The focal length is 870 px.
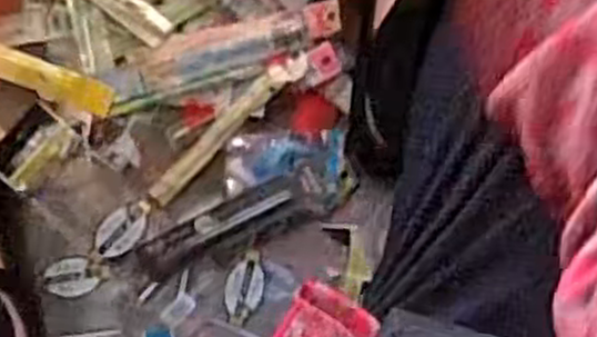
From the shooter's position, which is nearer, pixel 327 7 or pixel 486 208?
pixel 486 208

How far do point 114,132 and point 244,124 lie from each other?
10.8cm

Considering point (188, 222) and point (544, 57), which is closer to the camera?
point (544, 57)

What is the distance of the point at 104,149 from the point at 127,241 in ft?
0.26

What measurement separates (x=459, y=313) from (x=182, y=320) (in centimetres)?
42.7

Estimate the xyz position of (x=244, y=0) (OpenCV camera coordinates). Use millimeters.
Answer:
(-44, -134, 697)

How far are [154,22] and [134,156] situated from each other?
11.1 centimetres

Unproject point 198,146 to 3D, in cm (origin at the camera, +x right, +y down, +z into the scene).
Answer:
(-8.2, -1.8, 70.7)

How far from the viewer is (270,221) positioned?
71.1 cm

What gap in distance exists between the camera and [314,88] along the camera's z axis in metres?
0.70

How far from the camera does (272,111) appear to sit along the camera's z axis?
70.1 centimetres

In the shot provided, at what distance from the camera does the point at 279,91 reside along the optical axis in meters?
0.70

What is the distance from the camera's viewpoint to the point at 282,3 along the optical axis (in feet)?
2.29

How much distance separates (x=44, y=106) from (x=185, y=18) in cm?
13.4

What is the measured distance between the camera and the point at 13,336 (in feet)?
2.07

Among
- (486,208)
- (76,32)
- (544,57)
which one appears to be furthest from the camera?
(76,32)

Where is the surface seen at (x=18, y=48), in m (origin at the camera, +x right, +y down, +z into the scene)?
(-0.232, -0.099, 0.709)

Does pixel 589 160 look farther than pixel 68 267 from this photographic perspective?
No

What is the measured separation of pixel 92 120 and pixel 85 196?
0.202ft

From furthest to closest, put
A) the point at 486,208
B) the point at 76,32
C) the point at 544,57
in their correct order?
the point at 76,32, the point at 486,208, the point at 544,57

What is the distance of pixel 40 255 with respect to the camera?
0.70m

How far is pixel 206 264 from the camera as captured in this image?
2.336ft

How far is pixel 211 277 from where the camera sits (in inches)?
28.11
